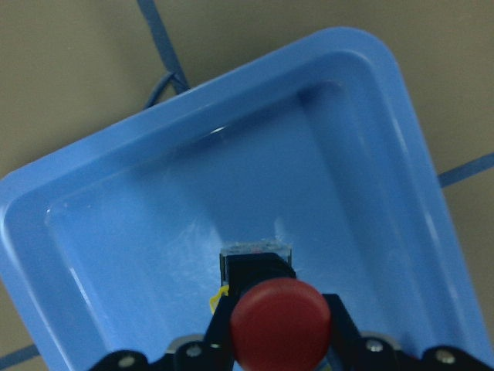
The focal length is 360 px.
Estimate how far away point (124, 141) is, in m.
0.202
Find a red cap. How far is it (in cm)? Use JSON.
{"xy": [280, 320], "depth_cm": 12.4}
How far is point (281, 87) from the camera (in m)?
0.210
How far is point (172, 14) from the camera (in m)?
0.220
